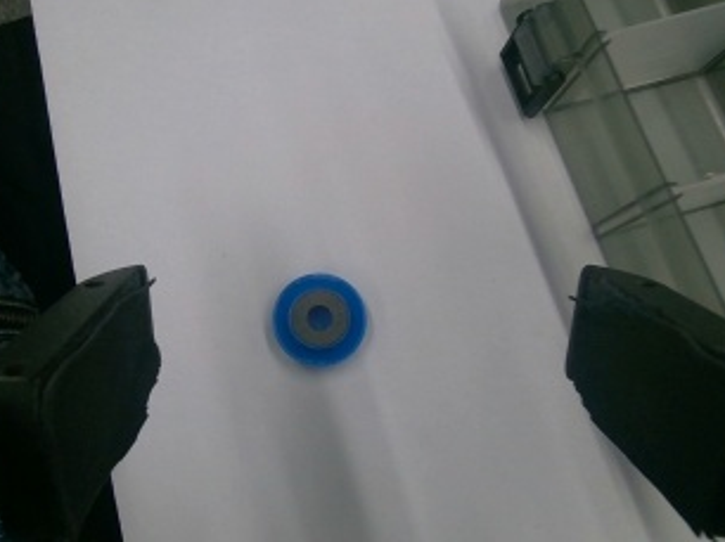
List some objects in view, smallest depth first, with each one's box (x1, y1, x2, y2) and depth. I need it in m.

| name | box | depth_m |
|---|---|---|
| blue round wheel | [272, 275, 367, 367] | 0.163 |
| black plastic clip | [500, 5, 566, 118] | 0.166 |

